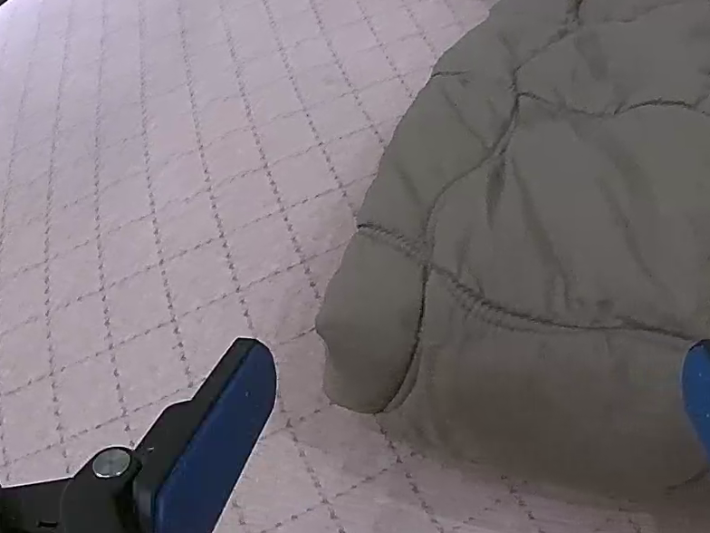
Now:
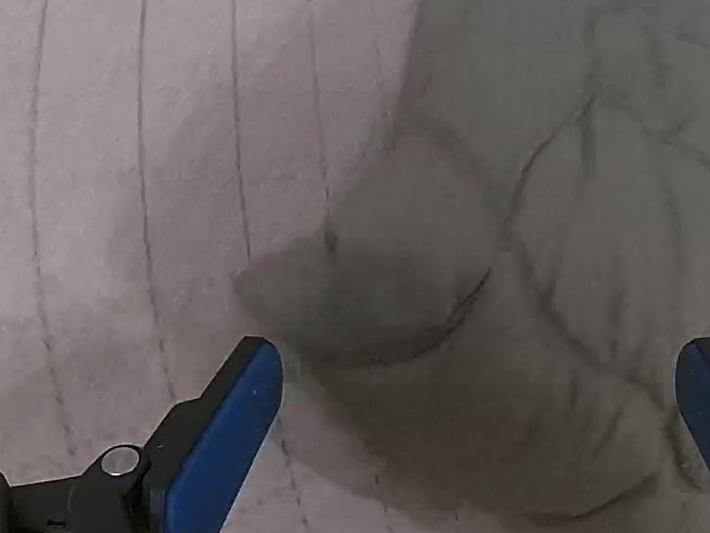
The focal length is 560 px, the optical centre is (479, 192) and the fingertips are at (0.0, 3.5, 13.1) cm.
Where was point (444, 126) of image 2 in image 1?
[370, 221]
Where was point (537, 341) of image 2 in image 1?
[484, 331]
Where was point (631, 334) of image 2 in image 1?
[588, 293]
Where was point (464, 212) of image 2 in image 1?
[384, 269]
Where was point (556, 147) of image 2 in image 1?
[466, 186]
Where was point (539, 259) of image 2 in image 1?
[462, 270]
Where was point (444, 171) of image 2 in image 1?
[374, 249]
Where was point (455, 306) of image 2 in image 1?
[414, 334]
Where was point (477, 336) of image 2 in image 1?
[439, 346]
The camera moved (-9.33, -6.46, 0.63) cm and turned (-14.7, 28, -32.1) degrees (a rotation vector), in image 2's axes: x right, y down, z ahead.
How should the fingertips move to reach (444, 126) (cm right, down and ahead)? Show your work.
In image 1: (370, 221)
Lens distortion: small
With the camera's turn undone = (370, 221) rotated by (14.7, -28, 32.1) degrees = (79, -106)
Disparity in x = 79 - 444 = -365 px
Pixels from centre = 79 - 479 = -400 px
Depth = (focal length * move right - pixels from centre * move ahead) / disparity = (560 * (-9.33) - (-400) * 0.63) / (-365) = (-5224.8 - (-252)) / (-365) = -4972.8 / (-365) = 13.6 cm
Right of the camera = (x - centre x) * depth / focal length = (444 - 479) * 13.6 / 560 = -0.8 cm
Down from the camera = (y - centre y) * depth / focal length = (126 - 192) * 13.6 / 560 = -1.6 cm
From the fingertips = (right, down, depth) - fingertips = (-0.8, -1.6, 13.6) - (0.0, 3.5, 13.1) = (-0.8, -5.1, 0.5) cm
If I closed now, would that point be between the fingertips? no
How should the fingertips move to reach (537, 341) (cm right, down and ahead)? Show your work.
In image 1: (484, 331)
Lens distortion: small
With the camera's turn undone = (484, 331) rotated by (14.7, -28, 32.1) degrees = (159, 95)
Disparity in x = 159 - 537 = -378 px
Pixels from centre = 159 - 479 = -320 px
Depth = (focal length * move right - pixels from centre * move ahead) / disparity = (560 * (-9.33) - (-320) * 0.63) / (-378) = (-5224.8 - (-201.6)) / (-378) = -5023.2 / (-378) = 13.3 cm
Right of the camera = (x - centre x) * depth / focal length = (537 - 479) * 13.3 / 560 = 1.4 cm
Down from the camera = (y - centre y) * depth / focal length = (341 - 192) * 13.3 / 560 = 3.5 cm
From the fingertips = (right, down, depth) - fingertips = (1.4, 3.5, 13.3) - (0.0, 3.5, 13.1) = (1.4, 0.0, 0.2) cm
If I closed now, would that point be between the fingertips? yes
